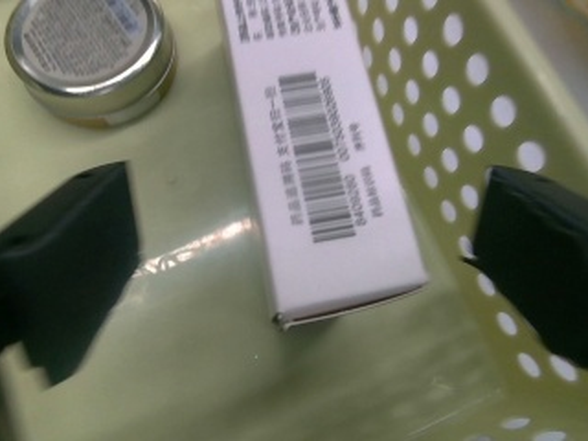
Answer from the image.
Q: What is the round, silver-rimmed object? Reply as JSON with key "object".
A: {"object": "metal tin"}
Q: What's the z-distance of the white box at column 322, row 166 from the camera? No need to be exact.
A: 0.08 m.
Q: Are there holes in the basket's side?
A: Yes, the basket's side has many holes.
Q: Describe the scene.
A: A green plastic basket with a perforated side holds a long white box and a round metal tin. The box has a barcode and printed text on its upper face. Two dark gripper fingers reach in from the left and right edges.
